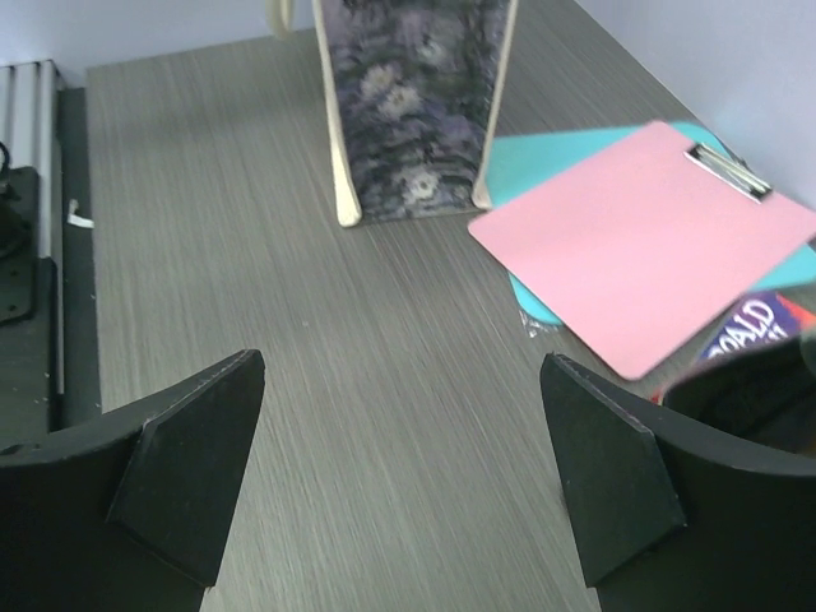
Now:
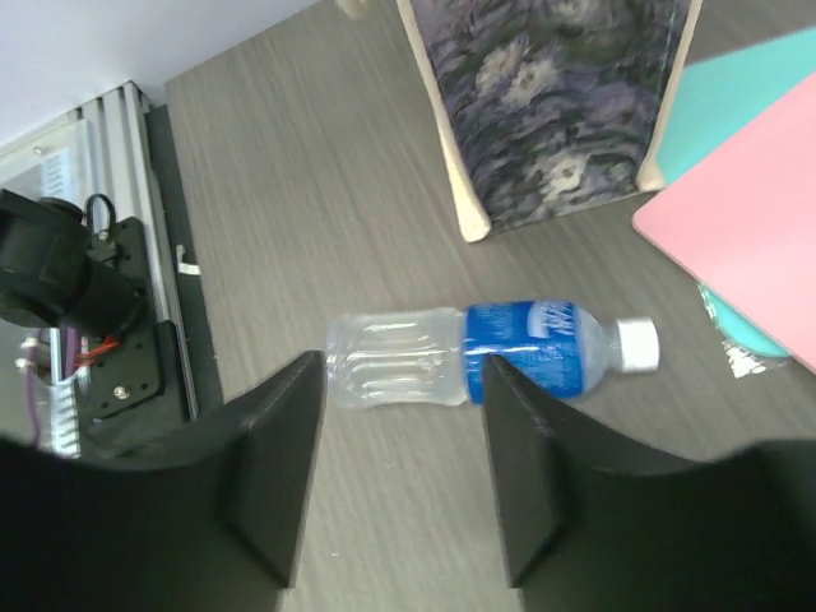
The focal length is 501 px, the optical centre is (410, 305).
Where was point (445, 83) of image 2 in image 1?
[339, 78]
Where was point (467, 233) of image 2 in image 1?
[342, 219]
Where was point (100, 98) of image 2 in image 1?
[12, 67]
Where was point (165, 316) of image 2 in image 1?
[47, 254]
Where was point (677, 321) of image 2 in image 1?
[491, 297]
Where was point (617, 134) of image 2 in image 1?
[460, 159]
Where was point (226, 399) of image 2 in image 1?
[99, 329]
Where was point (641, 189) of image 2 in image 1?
[476, 206]
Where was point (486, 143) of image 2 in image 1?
[365, 142]
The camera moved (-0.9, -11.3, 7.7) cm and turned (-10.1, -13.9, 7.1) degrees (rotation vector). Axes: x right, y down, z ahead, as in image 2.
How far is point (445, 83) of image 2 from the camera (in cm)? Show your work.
Same point in image 1: (339, 78)
Lens distortion: small
Corrected for the turn = (339, 78) rotated by (10.1, 13.9, -7.1) degrees = (424, -31)
Disparity in y = -31 - 83 = -114 px
Pixels from centre = -31 - 305 = -336 px
Depth = (focal length * move down - pixels from centre * move ahead) / disparity = (501 * (-11.3) - (-336) * 7.7) / (-114) = (-5661.3 - (-2587.2)) / (-114) = -3074.1 / (-114) = 27.0 cm
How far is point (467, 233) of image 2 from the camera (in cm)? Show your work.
Same point in image 1: (342, 219)
Lens distortion: small
Corrected for the turn = (342, 219) rotated by (10.1, 13.9, -7.1) degrees = (448, 127)
Disparity in y = 127 - 233 = -106 px
Pixels from centre = 127 - 305 = -178 px
Depth = (focal length * move down - pixels from centre * move ahead) / disparity = (501 * (-11.3) - (-178) * 7.7) / (-106) = (-5661.3 - (-1370.6)) / (-106) = -4290.7 / (-106) = 40.5 cm
